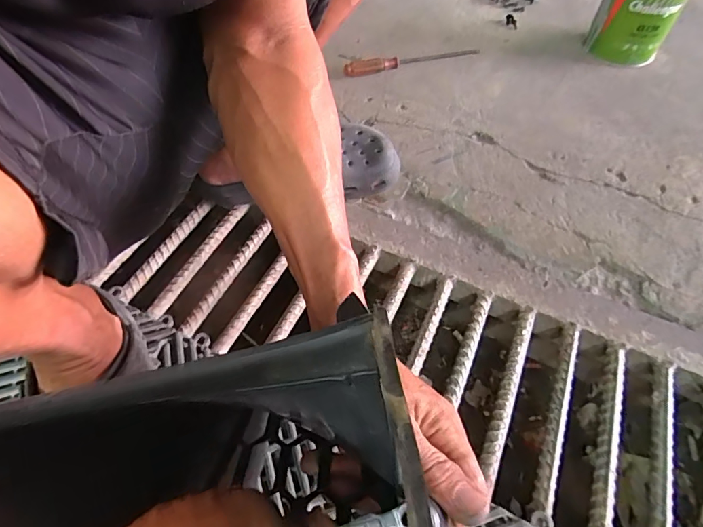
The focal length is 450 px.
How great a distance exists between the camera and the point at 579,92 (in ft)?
2.315

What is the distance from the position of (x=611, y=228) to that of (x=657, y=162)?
5.36 inches

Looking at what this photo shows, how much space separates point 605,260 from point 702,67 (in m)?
0.471

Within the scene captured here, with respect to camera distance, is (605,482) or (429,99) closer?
(605,482)

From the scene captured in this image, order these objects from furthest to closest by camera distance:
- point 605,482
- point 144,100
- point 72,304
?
point 605,482, point 72,304, point 144,100

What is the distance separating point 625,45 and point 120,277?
0.828m

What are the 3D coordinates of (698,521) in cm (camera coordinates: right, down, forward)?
(36.2, 26.7, 52.3)

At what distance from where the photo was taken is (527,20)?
0.811 metres

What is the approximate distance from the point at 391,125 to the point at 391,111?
30mm

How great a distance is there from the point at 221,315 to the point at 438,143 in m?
0.385

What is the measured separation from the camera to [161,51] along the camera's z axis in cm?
30.2

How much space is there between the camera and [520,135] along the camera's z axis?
0.635 metres

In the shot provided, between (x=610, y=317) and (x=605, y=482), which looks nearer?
(x=605, y=482)

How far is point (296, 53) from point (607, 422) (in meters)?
0.432

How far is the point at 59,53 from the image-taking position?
219 mm

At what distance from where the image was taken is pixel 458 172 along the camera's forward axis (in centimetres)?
61.0

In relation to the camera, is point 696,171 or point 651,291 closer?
point 651,291

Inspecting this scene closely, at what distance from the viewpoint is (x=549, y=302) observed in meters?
0.522

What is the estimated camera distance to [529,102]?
2.207 ft

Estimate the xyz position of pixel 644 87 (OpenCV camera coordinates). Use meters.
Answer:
(0.460, -0.278, 0.707)

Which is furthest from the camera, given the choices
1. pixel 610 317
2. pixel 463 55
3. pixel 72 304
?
pixel 463 55

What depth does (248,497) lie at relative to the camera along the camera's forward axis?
0.181m

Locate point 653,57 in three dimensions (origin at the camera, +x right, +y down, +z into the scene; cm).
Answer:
(51.1, -35.0, 75.7)
